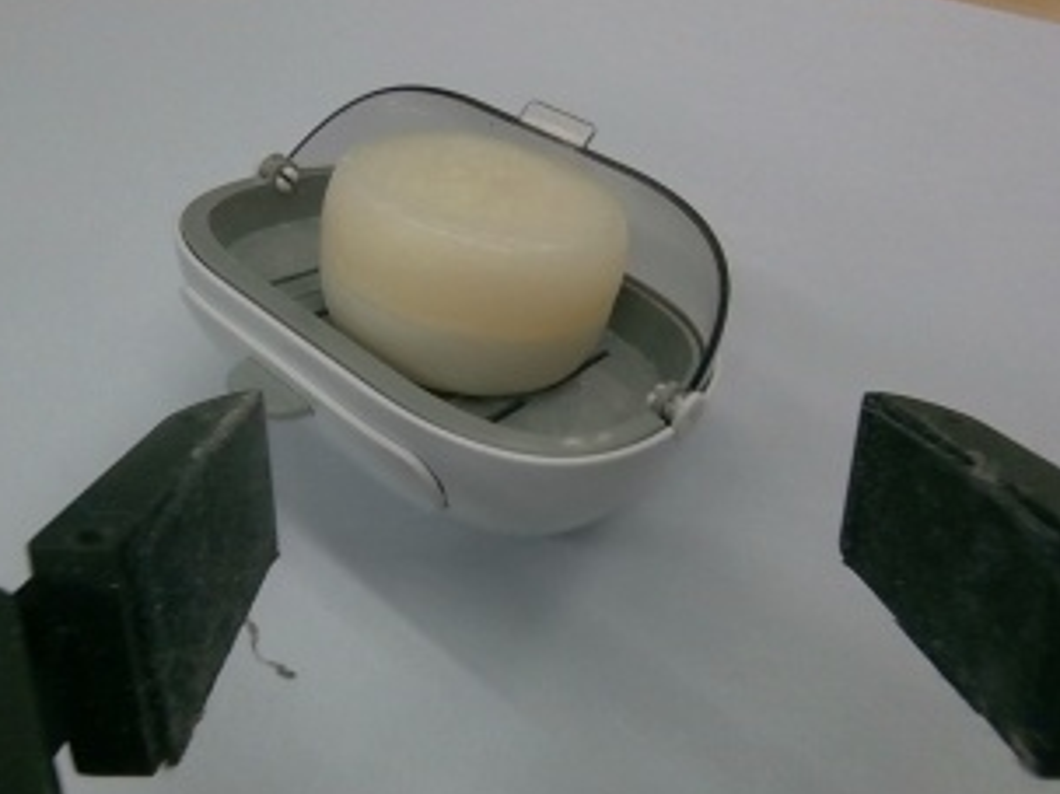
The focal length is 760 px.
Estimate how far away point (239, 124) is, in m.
0.294
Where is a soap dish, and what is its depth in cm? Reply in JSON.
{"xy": [460, 424], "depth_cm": 13.7}
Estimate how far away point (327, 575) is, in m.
0.189
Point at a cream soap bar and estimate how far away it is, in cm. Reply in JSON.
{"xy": [477, 253], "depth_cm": 14.6}
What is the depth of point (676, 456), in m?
0.193
